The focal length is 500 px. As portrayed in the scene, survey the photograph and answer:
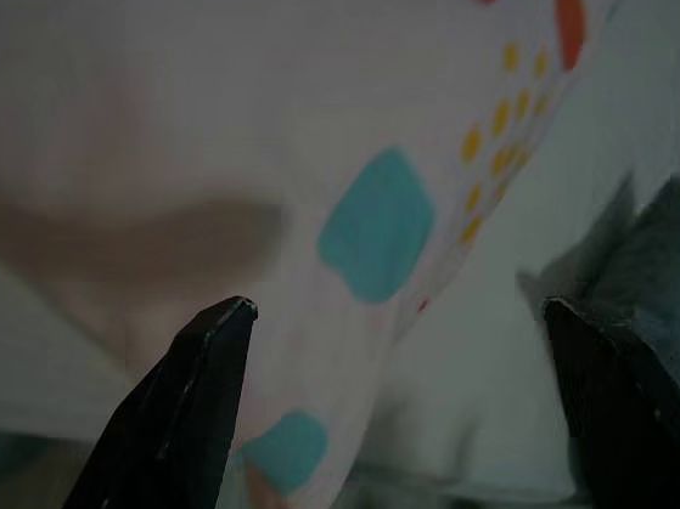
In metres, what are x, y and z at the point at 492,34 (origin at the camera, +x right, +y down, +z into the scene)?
(0.059, -0.086, 0.193)

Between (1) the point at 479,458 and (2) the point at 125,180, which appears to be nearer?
(2) the point at 125,180

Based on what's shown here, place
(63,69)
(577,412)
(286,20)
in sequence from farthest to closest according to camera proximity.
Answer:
(286,20), (63,69), (577,412)

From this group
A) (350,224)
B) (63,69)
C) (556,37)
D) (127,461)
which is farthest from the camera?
(556,37)

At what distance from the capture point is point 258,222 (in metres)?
0.150

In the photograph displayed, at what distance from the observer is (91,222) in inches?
5.15

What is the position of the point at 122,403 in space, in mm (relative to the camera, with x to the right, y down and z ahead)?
(-33, 23, 77)

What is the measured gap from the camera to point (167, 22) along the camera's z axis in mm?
126

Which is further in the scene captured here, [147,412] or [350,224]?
[350,224]

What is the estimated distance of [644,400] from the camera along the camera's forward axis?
2.82 inches

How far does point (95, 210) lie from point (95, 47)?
1.53 inches

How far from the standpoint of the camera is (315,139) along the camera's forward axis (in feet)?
0.509

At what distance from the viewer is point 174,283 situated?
0.144 metres

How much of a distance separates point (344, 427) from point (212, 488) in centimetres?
11.9

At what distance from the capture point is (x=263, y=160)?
5.71 inches

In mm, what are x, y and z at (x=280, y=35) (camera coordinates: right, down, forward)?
(-16, -61, 139)

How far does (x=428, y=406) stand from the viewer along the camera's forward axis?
0.365 m

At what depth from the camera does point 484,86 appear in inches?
7.74

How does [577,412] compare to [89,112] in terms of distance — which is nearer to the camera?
[577,412]

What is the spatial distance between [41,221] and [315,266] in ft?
0.261

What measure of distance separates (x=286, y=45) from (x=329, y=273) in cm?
7.4

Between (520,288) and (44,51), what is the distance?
0.380 meters

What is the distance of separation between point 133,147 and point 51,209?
1.01 inches
